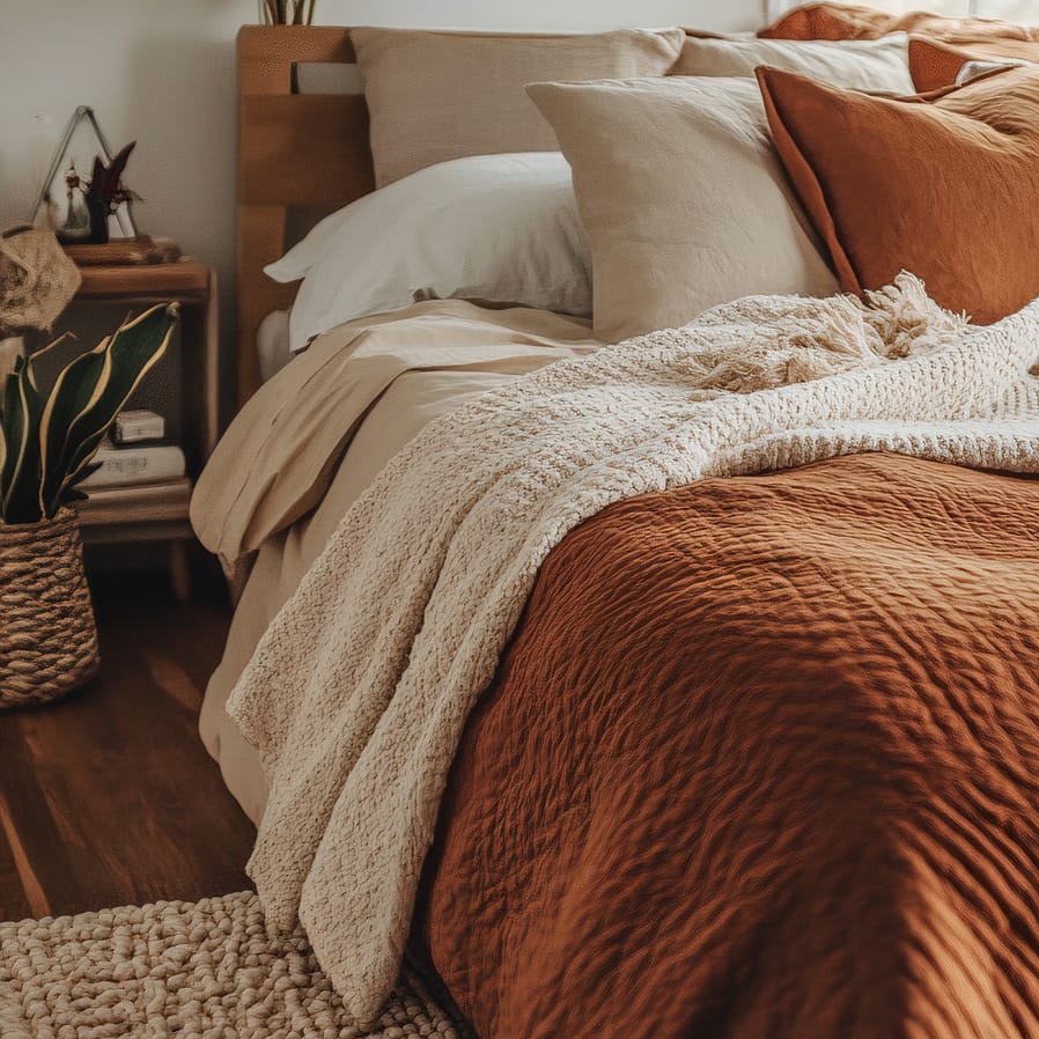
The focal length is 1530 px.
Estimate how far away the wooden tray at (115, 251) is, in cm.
268.0
